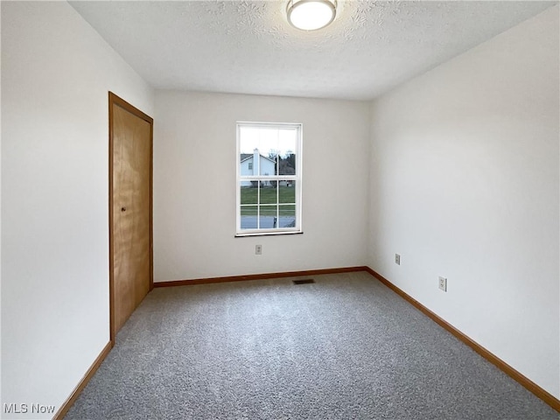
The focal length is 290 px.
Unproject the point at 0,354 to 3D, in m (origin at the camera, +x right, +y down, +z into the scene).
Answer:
(-1.19, 0.61, 1.25)

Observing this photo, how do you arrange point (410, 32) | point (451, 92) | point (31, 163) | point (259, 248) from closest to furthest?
point (31, 163) < point (410, 32) < point (451, 92) < point (259, 248)

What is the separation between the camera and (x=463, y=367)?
211cm

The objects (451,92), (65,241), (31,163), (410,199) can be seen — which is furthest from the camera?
(410,199)

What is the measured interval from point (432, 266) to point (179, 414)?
8.01 feet

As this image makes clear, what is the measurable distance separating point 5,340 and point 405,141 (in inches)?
138

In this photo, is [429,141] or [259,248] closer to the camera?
[429,141]

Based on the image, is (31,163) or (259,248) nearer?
(31,163)

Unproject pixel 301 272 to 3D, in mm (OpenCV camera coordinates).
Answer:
(293, 855, 4027)

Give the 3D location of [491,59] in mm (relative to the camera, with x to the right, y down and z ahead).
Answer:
(1545, -1104, 2154)

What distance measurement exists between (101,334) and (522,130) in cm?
326

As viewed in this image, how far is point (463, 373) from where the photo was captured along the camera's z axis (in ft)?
6.73

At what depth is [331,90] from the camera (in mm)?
3488

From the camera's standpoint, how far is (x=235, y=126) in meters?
3.66

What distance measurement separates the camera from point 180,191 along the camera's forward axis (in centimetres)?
358

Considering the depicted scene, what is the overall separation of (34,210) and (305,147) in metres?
3.02

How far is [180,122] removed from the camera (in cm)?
352

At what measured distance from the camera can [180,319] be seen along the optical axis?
280 centimetres

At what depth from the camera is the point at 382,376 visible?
2.01 metres

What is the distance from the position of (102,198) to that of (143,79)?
1545mm

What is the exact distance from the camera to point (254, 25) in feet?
6.52

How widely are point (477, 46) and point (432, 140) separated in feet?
2.64

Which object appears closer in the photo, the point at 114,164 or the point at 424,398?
the point at 424,398
